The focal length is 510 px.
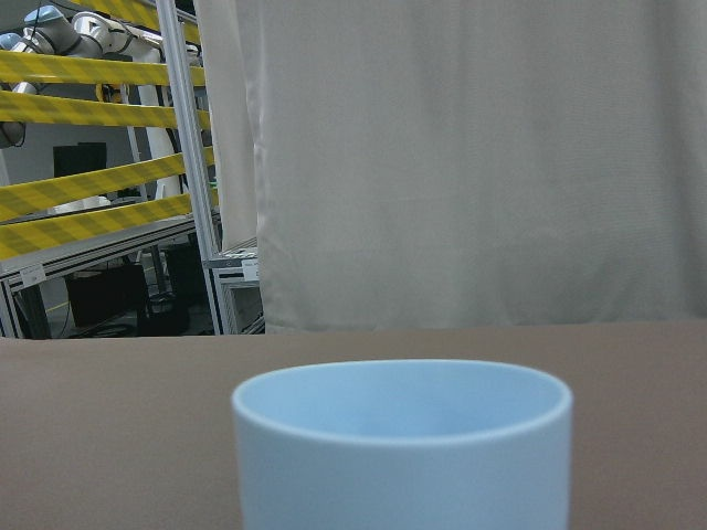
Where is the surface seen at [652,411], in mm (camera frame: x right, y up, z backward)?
(181, -87, -311)

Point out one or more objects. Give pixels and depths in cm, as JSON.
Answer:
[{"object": "light blue cup", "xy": [404, 442], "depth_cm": 13.7}]

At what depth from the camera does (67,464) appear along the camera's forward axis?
33.0 cm

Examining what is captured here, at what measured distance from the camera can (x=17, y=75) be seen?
1.451 m

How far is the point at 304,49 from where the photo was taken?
102.0 cm

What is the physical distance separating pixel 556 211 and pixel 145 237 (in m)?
1.492

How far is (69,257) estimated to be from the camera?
5.162ft

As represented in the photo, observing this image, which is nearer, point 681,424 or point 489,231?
point 681,424

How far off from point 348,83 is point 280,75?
5.65 inches

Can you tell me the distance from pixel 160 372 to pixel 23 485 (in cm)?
15.7

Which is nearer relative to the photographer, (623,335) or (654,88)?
(623,335)

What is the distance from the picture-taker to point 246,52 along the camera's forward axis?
1058 millimetres

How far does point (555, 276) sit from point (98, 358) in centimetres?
81.5

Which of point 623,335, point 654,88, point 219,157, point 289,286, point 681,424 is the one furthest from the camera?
point 219,157

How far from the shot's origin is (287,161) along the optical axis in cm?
107.1

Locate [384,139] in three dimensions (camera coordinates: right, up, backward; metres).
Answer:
(0.061, 0.255, -1.021)

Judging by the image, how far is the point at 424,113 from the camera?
3.264ft

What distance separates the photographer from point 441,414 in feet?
0.707
